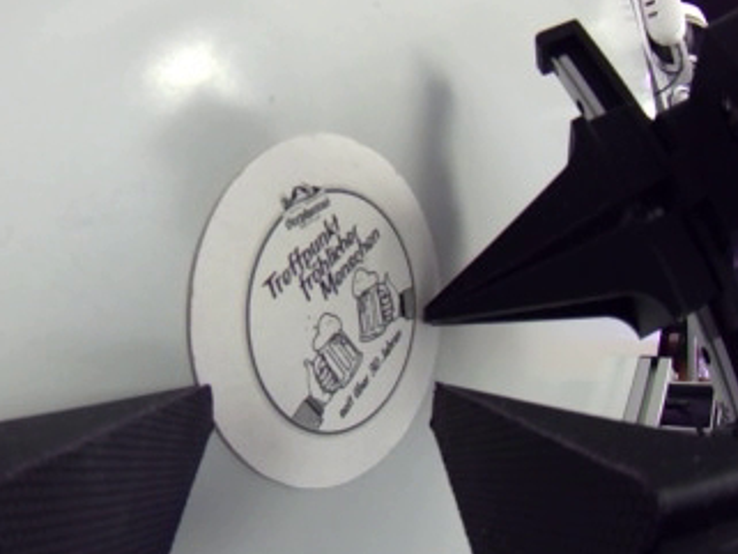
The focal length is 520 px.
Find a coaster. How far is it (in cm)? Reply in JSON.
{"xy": [320, 311], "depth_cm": 14.4}
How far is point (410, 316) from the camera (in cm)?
17.4
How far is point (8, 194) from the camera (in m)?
0.086
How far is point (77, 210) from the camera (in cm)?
9.7
